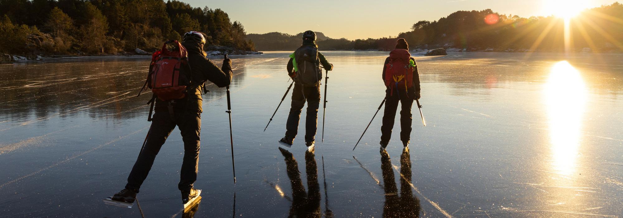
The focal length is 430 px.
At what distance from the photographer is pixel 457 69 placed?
2681 cm

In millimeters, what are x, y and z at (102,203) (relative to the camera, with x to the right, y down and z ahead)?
(-2015, 909, 4117)

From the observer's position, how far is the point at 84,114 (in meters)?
9.53

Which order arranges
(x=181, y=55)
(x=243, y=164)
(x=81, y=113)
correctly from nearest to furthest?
(x=181, y=55)
(x=243, y=164)
(x=81, y=113)

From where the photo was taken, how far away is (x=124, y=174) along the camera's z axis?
5.08 m

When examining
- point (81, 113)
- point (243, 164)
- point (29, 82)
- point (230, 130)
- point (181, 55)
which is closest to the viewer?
point (181, 55)

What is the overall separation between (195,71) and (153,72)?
0.38 meters

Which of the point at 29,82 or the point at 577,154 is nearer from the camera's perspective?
the point at 577,154

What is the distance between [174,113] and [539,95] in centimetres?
1161

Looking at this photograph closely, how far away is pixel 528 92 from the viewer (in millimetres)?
13219

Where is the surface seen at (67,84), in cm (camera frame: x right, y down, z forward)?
(-962, -95, 1686)

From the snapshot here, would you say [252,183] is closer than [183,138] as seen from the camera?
No

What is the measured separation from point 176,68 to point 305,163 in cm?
243

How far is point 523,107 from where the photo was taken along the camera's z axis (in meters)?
10.1

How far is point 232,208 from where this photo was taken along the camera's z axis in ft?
13.1

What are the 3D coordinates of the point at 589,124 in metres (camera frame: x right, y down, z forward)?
(5.22, 0.29, 8.02)

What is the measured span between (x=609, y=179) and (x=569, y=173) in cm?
39

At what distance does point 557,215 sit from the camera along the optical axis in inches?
150

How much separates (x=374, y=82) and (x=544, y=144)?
11030mm

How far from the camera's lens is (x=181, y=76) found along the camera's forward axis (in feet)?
12.6

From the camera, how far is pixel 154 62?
403 cm

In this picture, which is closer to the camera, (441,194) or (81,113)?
(441,194)

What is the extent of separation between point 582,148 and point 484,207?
333 cm
